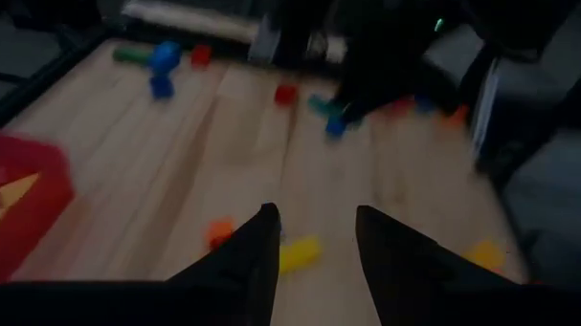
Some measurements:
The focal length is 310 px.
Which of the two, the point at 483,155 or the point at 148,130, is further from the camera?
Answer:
point at 483,155
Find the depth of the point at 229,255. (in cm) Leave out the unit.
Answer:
6.8
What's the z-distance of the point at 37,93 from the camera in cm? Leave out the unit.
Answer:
47.6
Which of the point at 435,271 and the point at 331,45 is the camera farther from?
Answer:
point at 331,45
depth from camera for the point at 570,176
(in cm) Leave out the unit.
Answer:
183.8
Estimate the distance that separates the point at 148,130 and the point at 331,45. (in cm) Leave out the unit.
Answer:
44.0
